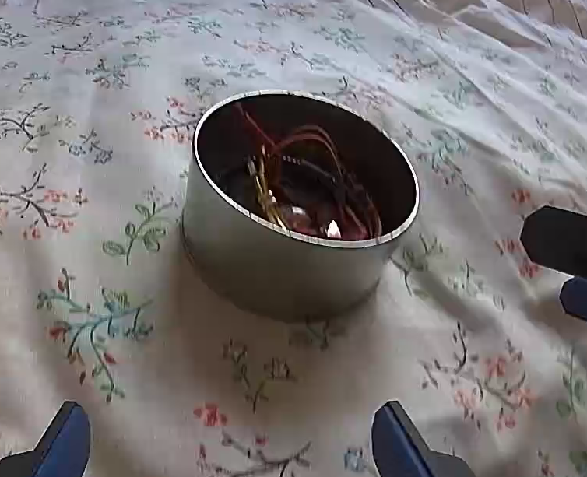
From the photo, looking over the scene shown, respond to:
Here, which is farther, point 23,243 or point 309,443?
point 23,243

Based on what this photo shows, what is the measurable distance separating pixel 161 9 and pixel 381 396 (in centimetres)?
39.6

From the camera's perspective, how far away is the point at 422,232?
24.4cm

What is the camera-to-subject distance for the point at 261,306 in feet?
0.636

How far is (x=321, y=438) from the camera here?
160 mm

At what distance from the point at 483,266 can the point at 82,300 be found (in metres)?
0.193

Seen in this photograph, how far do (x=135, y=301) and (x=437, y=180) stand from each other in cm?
17.6

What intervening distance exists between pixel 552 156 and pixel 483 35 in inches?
11.65

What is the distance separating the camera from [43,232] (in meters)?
0.186

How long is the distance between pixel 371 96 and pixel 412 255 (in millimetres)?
123

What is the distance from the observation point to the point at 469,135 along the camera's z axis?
28.6 cm

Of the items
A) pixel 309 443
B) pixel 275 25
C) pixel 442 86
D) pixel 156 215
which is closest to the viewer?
pixel 309 443

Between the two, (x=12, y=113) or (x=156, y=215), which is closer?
(x=156, y=215)

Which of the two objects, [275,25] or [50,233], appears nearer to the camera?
[50,233]

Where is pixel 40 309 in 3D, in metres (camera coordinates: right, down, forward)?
(-0.096, 0.026, 0.163)

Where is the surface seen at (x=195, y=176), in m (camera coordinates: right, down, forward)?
(-0.037, -0.024, 0.182)

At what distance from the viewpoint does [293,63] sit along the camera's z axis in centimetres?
35.2

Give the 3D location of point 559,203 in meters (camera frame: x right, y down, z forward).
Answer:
(0.158, -0.024, 0.252)

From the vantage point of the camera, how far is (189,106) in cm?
28.8

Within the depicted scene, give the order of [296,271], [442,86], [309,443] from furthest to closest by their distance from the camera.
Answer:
[442,86], [296,271], [309,443]

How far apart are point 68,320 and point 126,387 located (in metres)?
0.035

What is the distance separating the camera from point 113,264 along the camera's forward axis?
19.1 cm

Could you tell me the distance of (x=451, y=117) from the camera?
317 mm
